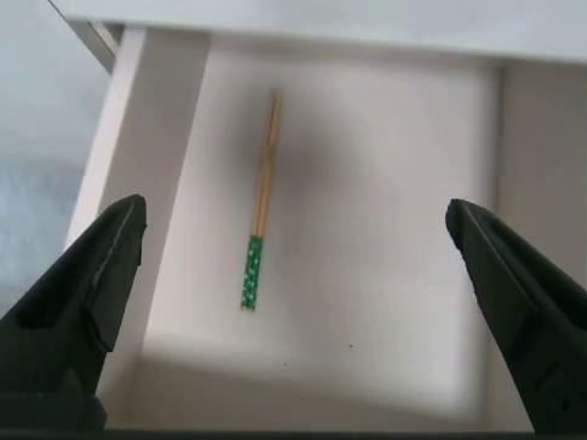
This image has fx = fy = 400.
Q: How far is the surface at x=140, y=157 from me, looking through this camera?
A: 0.324m
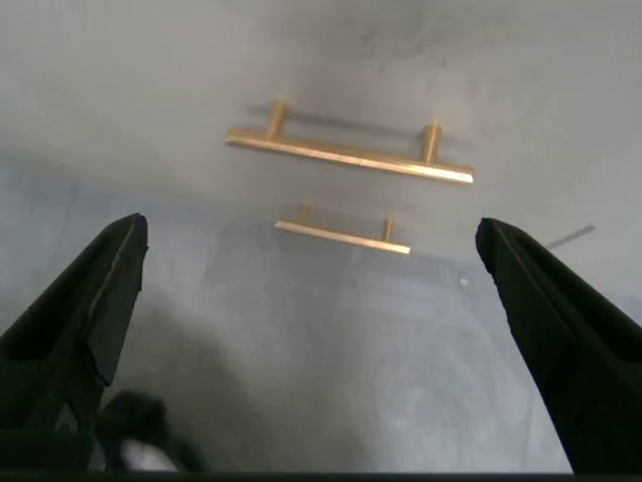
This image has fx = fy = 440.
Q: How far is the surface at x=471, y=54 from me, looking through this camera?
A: 0.200m
